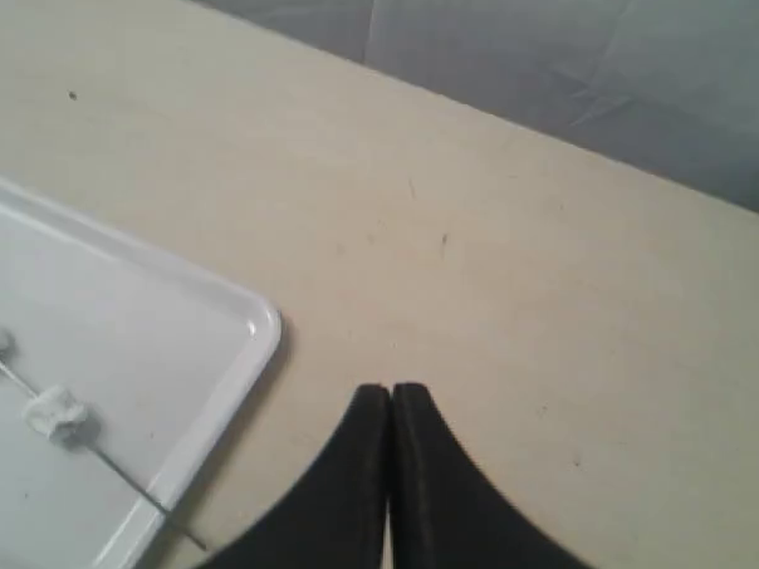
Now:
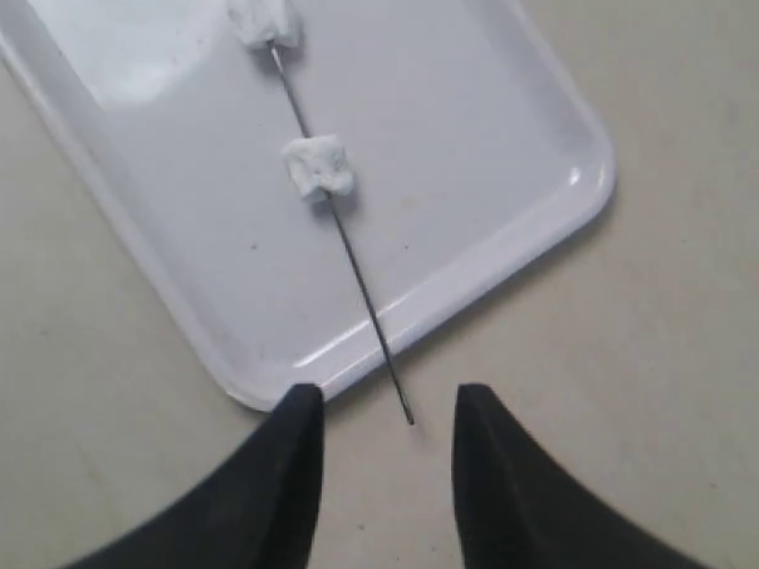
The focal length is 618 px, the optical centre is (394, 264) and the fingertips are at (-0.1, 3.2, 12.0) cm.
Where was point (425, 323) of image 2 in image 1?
[188, 474]
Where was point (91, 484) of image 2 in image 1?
out of view
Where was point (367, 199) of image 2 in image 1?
[105, 417]
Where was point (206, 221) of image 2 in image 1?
out of view
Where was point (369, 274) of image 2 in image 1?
[129, 467]
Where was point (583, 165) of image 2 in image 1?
[254, 318]
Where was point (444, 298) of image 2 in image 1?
[193, 450]
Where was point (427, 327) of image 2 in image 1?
[191, 475]
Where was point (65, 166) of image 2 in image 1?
out of view
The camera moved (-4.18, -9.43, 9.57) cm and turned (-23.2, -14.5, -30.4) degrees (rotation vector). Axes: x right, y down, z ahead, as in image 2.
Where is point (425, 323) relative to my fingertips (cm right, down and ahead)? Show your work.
Match in image 1: (188, 474)
Lens distortion: small
Without the rotation = (188, 474) rotated by (23.2, 14.5, 30.4) degrees = (342, 139)
Disparity in y = 139 − 323 = -184 px
Pixels from centre = 139 − 264 = -125 px
Depth = (focal length × move down − pixels from centre × move ahead) ÷ disparity = (618 × (-9.43) − (-125) × 9.57) ÷ (-184) = (-5827.74 − (-1196.25)) ÷ (-184) = -4631.49 ÷ (-184) = 25.2 cm
Right of the camera = (x − centre x) × depth ÷ focal length = (425 − 394) × 25.2 ÷ 618 = 1.3 cm
Down from the camera = (y − centre y) × depth ÷ focal length = (323 − 264) × 25.2 ÷ 618 = 2.4 cm
Offset = (right, down, depth) − fingertips = (1.3, 2.4, 25.2) − (-0.1, 3.2, 12.0) = (1.4, -0.8, 13.2) cm
Would the fingertips close on that exact spot? no
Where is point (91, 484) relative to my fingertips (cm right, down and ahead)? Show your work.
Match in image 1: out of view, so can't triangulate
Depth by eye ≈ 22.5 cm
Right of the camera ≈ -10.9 cm
Down from the camera ≈ 7.9 cm
Offset = (right, down, depth) − fingertips = (-10.9, 7.9, 22.5) − (-0.1, 3.2, 12.0) = (-10.8, 4.7, 10.5) cm
Would the fingertips close on that exact spot? no
